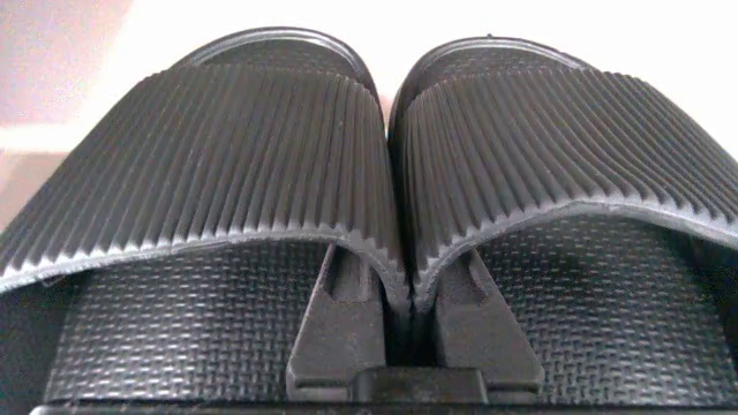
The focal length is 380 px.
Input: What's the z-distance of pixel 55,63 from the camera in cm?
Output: Approximately 19.9 cm.
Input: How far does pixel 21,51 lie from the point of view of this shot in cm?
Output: Looks like 20.0 cm.
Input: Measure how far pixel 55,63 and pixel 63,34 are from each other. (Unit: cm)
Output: It comes to 2.3 cm.
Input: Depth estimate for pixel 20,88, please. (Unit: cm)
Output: About 18.9 cm.
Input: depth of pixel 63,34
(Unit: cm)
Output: It's roughly 20.9 cm from the lens.
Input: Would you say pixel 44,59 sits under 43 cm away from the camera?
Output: yes
